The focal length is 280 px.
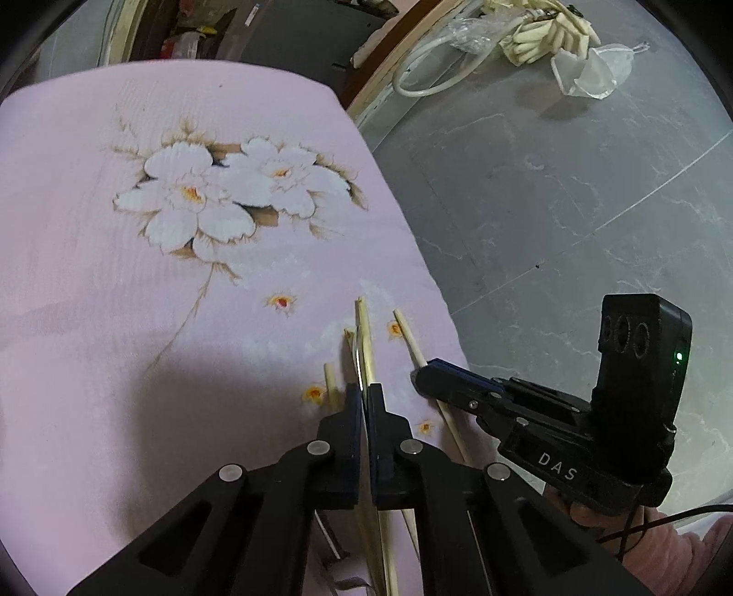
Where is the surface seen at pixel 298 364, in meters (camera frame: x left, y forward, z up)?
(0.031, 0.134, -0.022)

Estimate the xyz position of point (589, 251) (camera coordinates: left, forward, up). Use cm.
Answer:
(-45.3, 41.5, 13.5)

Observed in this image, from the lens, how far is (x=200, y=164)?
148mm

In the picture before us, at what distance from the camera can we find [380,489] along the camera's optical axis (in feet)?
0.220

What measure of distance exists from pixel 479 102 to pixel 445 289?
52.0cm

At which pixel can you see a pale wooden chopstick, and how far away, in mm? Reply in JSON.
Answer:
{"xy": [365, 339], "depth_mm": 151}

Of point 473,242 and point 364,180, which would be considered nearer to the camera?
point 364,180

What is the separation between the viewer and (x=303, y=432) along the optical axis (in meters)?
0.121

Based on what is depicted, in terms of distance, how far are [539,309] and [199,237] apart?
61.8cm

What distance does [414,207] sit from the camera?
2.468 feet

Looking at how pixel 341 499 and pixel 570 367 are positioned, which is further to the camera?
pixel 570 367

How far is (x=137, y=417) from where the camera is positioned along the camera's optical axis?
8.3 cm

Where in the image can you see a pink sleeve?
(664, 546)

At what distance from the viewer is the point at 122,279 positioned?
0.325 ft

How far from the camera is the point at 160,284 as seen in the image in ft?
0.362

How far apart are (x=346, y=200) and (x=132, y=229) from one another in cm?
15.7

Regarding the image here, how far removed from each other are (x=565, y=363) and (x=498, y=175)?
17.64 inches

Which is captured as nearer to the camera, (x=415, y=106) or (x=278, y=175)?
(x=278, y=175)

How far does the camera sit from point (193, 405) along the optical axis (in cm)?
10.0
